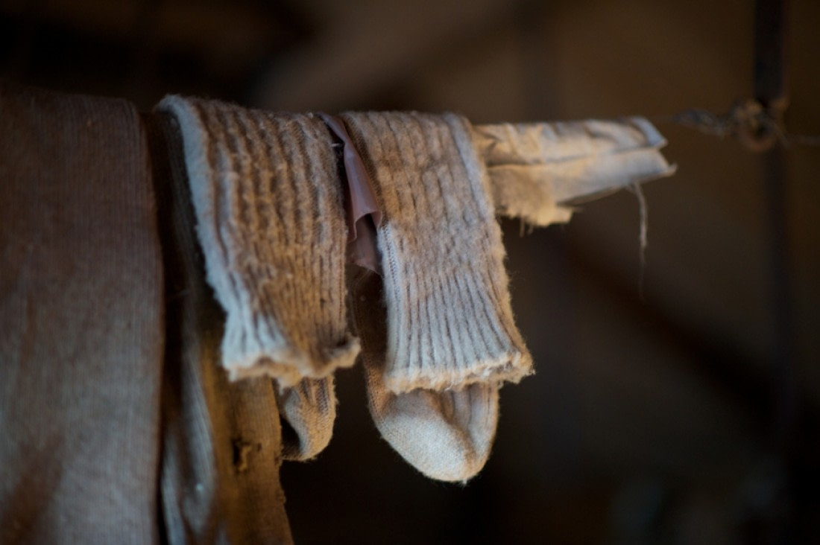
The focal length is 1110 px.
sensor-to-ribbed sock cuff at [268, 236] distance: 64.9 cm
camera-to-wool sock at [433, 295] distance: 70.7 cm
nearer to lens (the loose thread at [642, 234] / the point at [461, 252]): the point at [461, 252]
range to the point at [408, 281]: 70.1 cm
